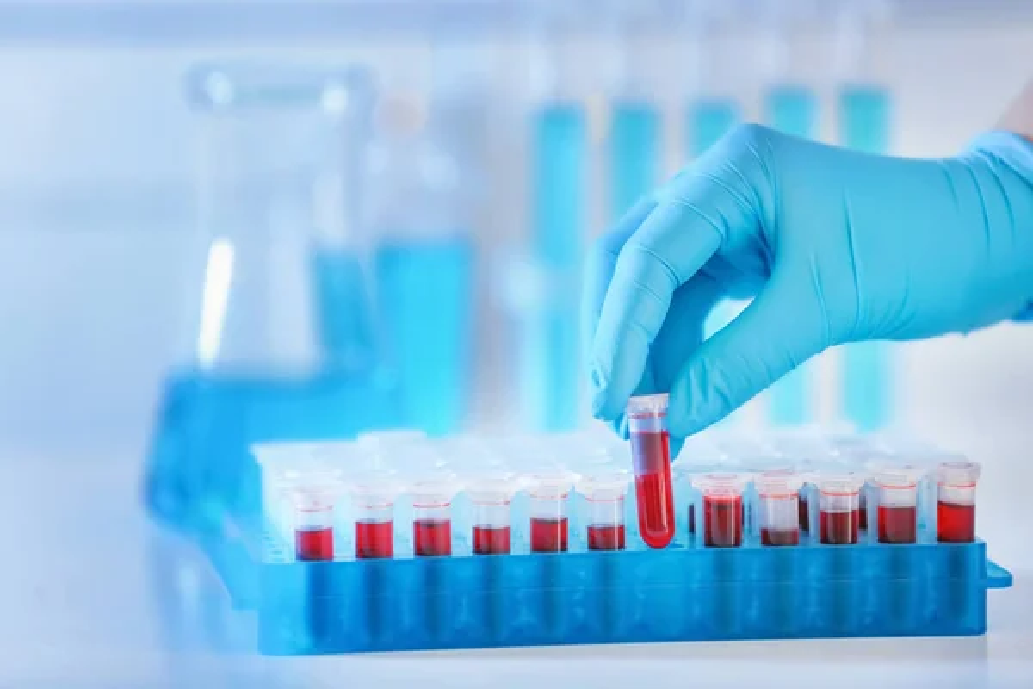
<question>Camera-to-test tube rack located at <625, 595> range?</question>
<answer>62.7 centimeters</answer>
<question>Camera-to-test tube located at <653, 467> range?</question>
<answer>62.9 centimeters</answer>
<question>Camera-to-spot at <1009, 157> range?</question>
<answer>71.2 centimeters</answer>
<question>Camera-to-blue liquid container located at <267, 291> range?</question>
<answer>84.5 centimeters</answer>
